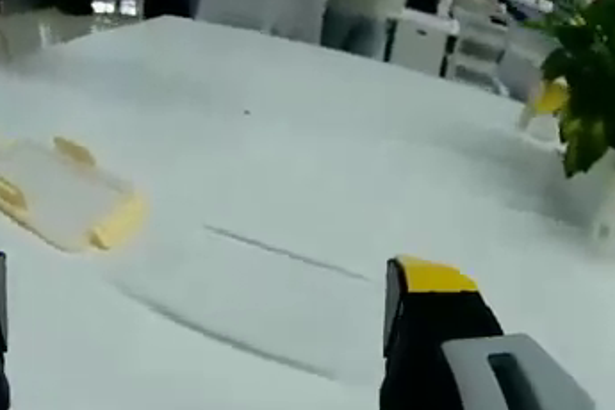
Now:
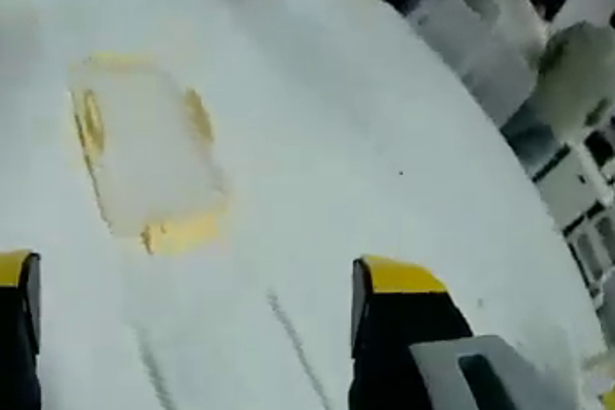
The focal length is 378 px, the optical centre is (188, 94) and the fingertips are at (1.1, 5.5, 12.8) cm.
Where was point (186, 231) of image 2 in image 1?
[120, 225]
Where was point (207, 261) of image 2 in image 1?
[148, 232]
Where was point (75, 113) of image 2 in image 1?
out of view
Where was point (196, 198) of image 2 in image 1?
[107, 203]
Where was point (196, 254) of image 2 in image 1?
[141, 234]
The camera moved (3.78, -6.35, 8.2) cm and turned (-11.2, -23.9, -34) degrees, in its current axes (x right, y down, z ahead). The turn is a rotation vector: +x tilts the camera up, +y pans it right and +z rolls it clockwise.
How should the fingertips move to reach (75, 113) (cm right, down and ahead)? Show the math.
In image 1: out of view, so can't triangulate
Estimated depth ≈ 30.9 cm
Right of the camera ≈ -9.5 cm
Down from the camera ≈ 1.6 cm
From the fingertips = (right, down, depth) - fingertips = (-9.5, 1.6, 30.9) - (1.1, 5.5, 12.8) = (-10.6, -3.9, 18.1) cm
Is that point where the fingertips would close? no
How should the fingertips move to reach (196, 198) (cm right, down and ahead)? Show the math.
In image 1: (107, 203)
Lens distortion: small
Corrected for the turn = (107, 203) rotated by (11.2, 23.9, 34) degrees = (234, 112)
Shift in y = 112 - 198 = -86 px
Pixels from centre = 112 - 94 = 18 px
Depth = (focal length × move down - pixels from centre × move ahead) / shift = (378 × (-6.35) - 18 × 8.2) / (-86) = (-2400.3 - 147.6) / (-86) = -2547.9 / (-86) = 29.6 cm
Right of the camera ≈ 0.7 cm
Down from the camera ≈ 8.4 cm
From the fingertips = (right, down, depth) - fingertips = (0.7, 8.4, 29.6) - (1.1, 5.5, 12.8) = (-0.4, 2.9, 16.8) cm
Is that point where the fingertips would close? no
